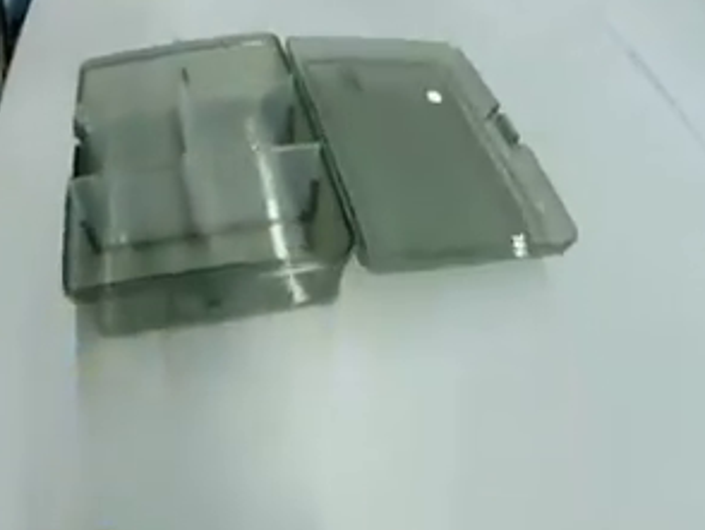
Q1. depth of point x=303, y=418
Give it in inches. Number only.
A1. 8.0

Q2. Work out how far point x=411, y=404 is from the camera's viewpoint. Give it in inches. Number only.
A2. 8.3

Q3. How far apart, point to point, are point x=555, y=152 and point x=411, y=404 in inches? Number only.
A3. 8.0

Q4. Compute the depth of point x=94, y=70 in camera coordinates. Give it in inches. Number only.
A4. 9.7

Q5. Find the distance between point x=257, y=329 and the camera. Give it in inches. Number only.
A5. 8.7

